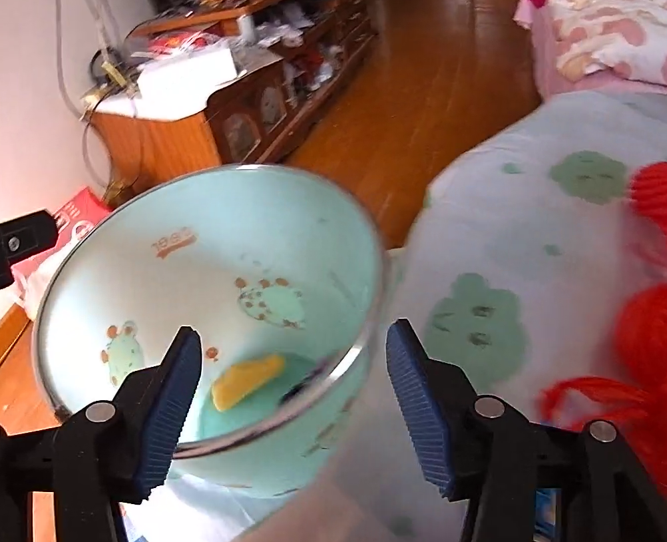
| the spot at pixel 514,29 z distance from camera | 88.3 inches |
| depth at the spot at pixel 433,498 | 4.8 inches |
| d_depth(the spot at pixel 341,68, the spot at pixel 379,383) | 58.4 inches |
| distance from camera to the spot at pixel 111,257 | 11.1 inches |
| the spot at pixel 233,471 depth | 7.5 inches |
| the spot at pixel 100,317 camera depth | 10.9 inches |
